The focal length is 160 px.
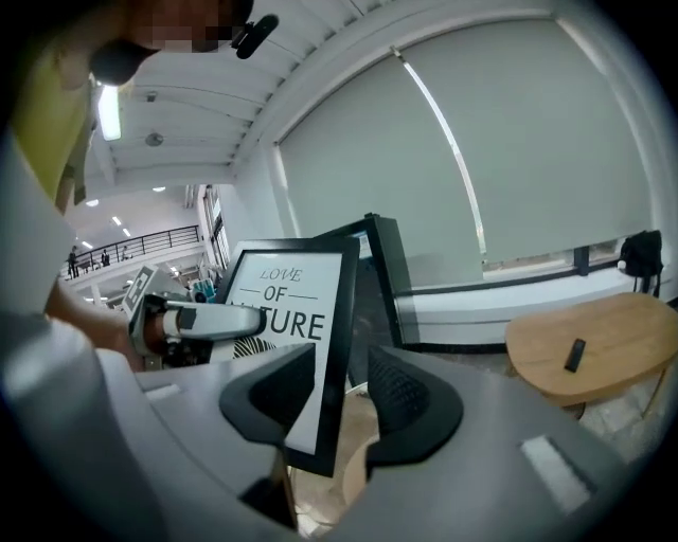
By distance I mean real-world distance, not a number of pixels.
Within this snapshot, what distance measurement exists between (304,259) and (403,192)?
1195mm

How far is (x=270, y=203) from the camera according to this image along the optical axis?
1786 mm

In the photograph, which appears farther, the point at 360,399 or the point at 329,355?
the point at 360,399

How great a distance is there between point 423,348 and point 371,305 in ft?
2.658

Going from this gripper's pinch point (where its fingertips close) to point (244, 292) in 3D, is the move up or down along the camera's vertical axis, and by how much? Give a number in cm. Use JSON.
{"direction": "up", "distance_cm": 2.5}

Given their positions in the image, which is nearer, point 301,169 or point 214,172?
point 301,169

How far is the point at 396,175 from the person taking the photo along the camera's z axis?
1.085m

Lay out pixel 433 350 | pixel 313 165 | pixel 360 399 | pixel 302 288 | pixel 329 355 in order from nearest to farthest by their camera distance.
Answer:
pixel 329 355 < pixel 302 288 < pixel 360 399 < pixel 433 350 < pixel 313 165

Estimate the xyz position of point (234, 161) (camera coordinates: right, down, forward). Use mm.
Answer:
(-1747, -1712, 2038)

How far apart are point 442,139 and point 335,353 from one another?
4.475 feet

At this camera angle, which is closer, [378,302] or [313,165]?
[378,302]

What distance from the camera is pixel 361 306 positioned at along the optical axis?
2.319 feet

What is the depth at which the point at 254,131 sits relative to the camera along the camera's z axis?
5.108 feet

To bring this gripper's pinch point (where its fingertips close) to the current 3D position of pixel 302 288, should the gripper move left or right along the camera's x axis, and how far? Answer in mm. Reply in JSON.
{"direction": "left", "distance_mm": 30}

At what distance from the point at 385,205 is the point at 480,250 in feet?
2.539

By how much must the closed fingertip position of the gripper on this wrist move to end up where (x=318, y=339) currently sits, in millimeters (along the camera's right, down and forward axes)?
(-12, 7, 17)

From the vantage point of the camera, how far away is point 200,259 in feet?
18.637

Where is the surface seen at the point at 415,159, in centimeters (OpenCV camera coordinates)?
(53.2, -77.4, 96.8)

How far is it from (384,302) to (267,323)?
0.558 m

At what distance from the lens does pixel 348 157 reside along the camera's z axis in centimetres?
126.7

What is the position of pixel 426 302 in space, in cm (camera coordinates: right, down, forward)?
(64.9, 27.6, 113.3)

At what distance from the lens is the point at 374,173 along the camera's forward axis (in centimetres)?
117.8

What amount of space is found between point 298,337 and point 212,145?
2.924 m

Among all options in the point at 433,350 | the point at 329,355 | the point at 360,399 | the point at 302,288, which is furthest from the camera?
the point at 433,350

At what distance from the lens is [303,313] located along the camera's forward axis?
13.6 cm

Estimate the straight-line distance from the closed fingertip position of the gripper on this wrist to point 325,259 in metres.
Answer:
0.077

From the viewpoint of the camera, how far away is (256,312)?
0.133 meters
